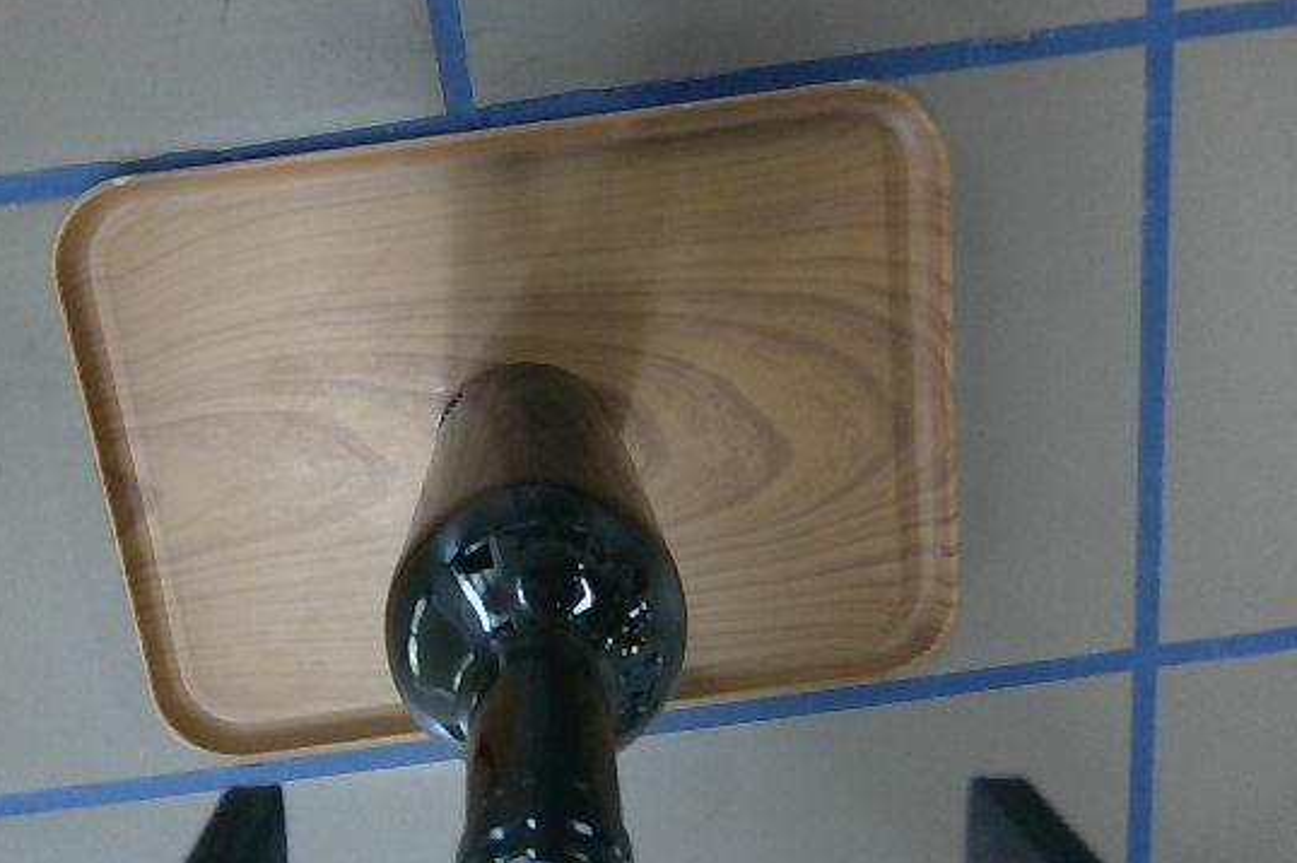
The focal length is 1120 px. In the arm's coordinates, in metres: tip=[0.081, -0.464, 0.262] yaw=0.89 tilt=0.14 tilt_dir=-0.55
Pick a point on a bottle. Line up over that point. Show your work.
Bottle: at (533, 603)
Going straight down, the gripper lands at: (581, 573)
Gap right in the picture: about -0.011 m
Gap up in the picture: about -0.005 m
Picture right, in the arm's axes = (cos(yaw), sin(yaw)) = (cos(0.89), sin(0.89)) = (0.629, 0.777)
Picture up, in the arm's axes = (-sin(yaw), cos(yaw)) = (-0.777, 0.629)
Move = gap right * picture right + gap up * picture up = -0.011 * (0.629, 0.777) + (-0.005) * (-0.777, 0.629) = (-0.003, -0.012) m
Goal = tip + move = (0.081, -0.464) + (-0.003, -0.012) = (0.078, -0.476) m
Length of the move = sqrt((-0.003)^2 + (-0.012)^2) = 0.012 m
Lined up before moving (within 0.02 m)? 0.012 < 0.02, so yes
